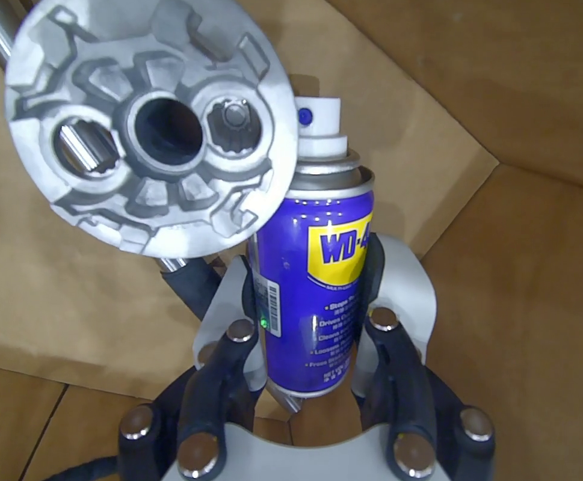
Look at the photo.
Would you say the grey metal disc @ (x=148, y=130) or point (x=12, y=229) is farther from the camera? Point (x=12, y=229).
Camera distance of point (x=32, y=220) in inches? 4.7 in.
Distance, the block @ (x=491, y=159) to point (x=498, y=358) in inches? I can't find the block in this picture.
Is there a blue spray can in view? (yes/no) Yes.
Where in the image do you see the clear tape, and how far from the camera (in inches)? I don't see any clear tape in this image.
